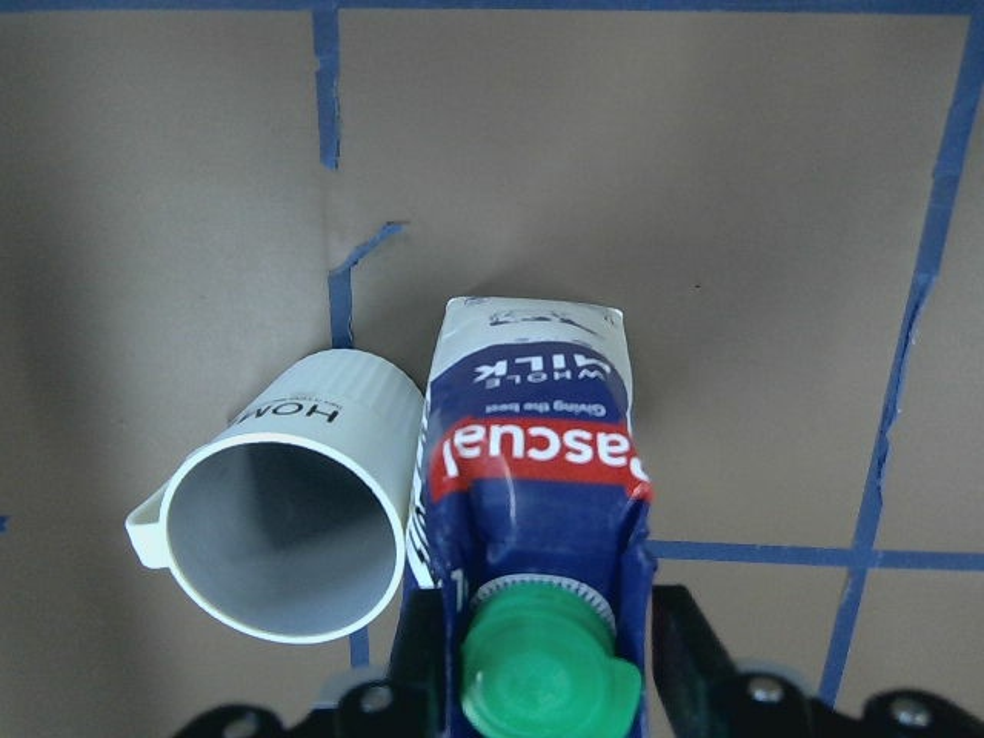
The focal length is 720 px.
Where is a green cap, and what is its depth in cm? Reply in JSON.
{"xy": [545, 675], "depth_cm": 14.3}
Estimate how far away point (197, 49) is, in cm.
27.7
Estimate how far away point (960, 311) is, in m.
0.30
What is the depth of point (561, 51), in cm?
27.1
